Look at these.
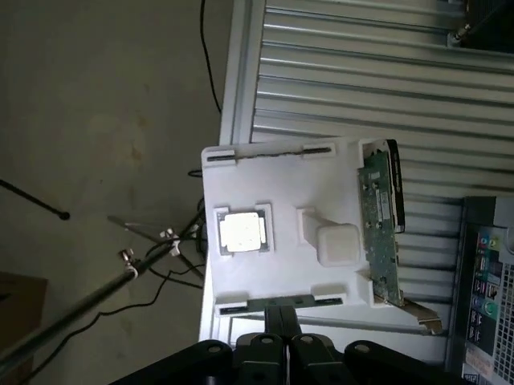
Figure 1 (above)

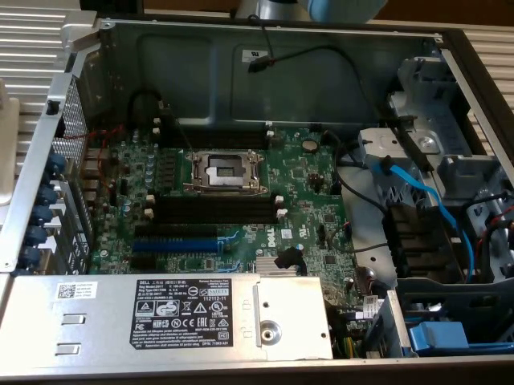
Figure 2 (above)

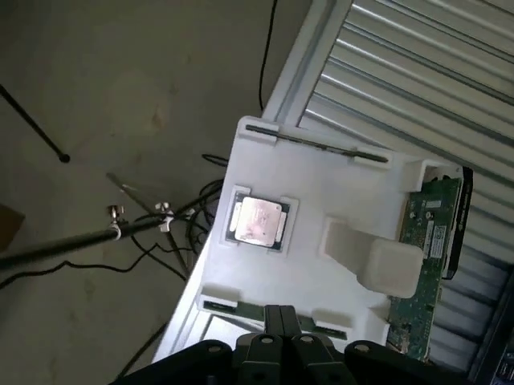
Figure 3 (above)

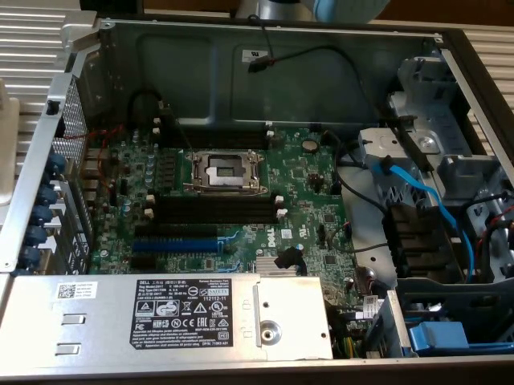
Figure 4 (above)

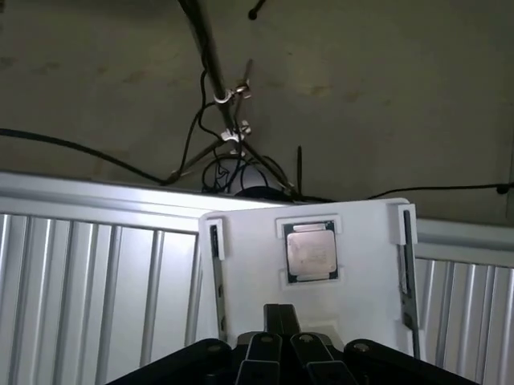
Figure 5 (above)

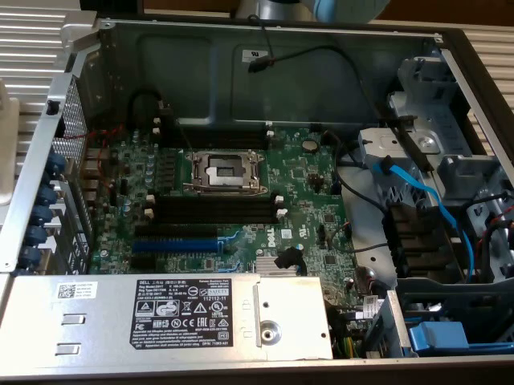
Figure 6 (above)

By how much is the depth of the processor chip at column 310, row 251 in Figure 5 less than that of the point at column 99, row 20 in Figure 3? 0.937 m
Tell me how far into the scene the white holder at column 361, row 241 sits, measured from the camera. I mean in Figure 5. 0.291 m
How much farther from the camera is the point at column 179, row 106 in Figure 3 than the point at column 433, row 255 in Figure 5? 0.891 m
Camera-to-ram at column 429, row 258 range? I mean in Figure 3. 0.250 m
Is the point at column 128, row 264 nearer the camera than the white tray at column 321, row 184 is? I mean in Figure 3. nope
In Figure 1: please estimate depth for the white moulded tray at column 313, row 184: 0.364 m
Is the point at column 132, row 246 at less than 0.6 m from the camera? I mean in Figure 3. nope
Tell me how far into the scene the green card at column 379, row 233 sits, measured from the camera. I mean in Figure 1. 0.316 m
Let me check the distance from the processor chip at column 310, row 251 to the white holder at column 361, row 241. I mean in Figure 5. 0.052 m
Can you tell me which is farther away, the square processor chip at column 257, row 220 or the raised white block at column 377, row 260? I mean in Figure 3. the square processor chip
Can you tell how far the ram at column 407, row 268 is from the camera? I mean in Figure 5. 0.274 m
